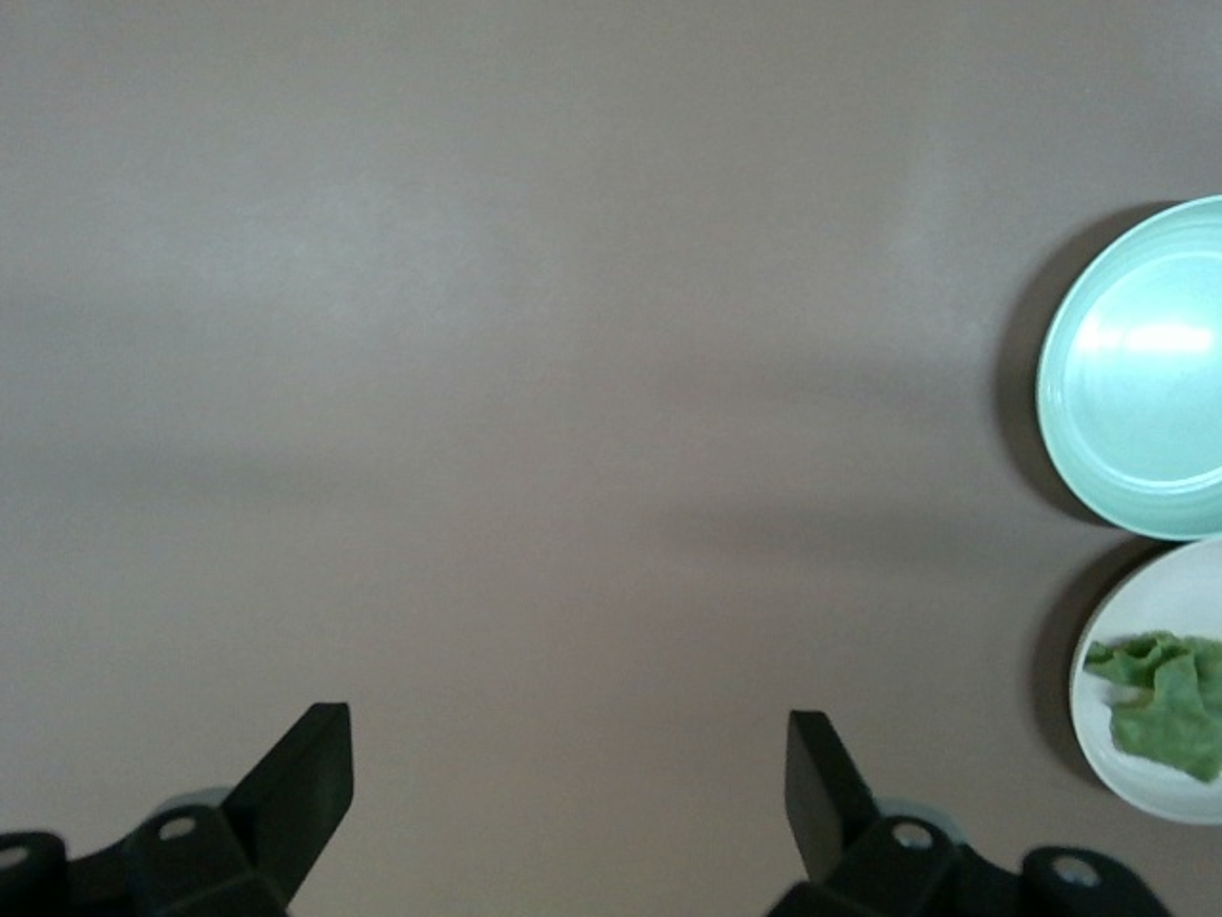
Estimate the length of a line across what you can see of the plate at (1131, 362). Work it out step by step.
Real size ≈ 17.4 cm
Edge pixels: (1129, 232), (1129, 528)
Apparent size = 528 − 232 = 296 px
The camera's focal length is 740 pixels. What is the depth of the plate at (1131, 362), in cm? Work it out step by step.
Distance from the camera = focal length × real size ÷ apparent size = 740 × 17.4 ÷ 296 = 43.5 cm
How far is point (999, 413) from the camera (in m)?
0.455
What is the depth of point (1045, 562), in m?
0.474
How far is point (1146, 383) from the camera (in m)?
0.445
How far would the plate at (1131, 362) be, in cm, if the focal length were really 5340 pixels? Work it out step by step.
Distance from the camera = focal length × real size ÷ apparent size = 5340 × 17.4 ÷ 296 = 313.9 cm
